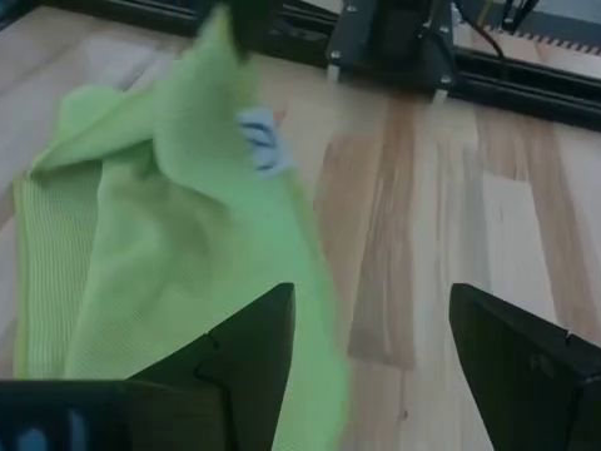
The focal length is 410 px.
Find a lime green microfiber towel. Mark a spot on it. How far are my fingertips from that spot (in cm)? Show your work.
Where the fingertips would meet: at (374, 297), depth ≈ 10.9 cm
Lime green microfiber towel: at (164, 232), depth ≈ 24.2 cm
Forward = object depth - fingertip depth = 24.2 - 10.9 = 13.3 cm
Right of the fingertips ≈ -11.3 cm
Down from the fingertips ≈ -1.6 cm
Distance = √(forward² + right² + down²) = √(13.3² + (-11.3)² + (-1.6)²) = 17.5 cm
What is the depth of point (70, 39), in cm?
38.0
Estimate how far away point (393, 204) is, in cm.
30.6
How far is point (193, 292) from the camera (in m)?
0.233
